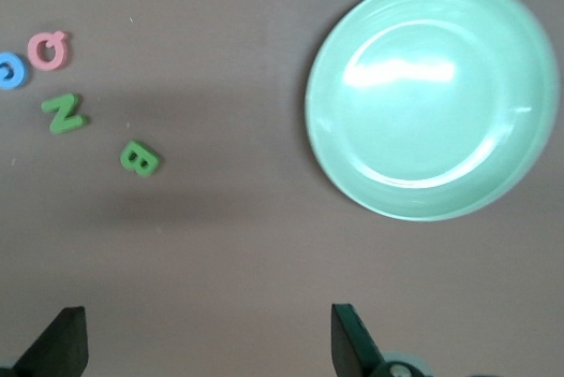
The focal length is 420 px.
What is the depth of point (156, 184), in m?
0.384
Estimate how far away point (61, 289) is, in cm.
40.7
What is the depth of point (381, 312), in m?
0.395
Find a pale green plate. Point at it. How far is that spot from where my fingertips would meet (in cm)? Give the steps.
Where the fingertips would meet: pixel (209, 312), depth ≈ 16.4 cm
Pale green plate: pixel (432, 91), depth ≈ 35.2 cm
Forward = object depth - fingertip depth = 35.2 - 16.4 = 18.8 cm
Right of the fingertips ≈ 17.8 cm
Down from the fingertips ≈ -11.8 cm
Distance = √(forward² + right² + down²) = √(18.8² + 17.8² + (-11.8)²) = 28.5 cm
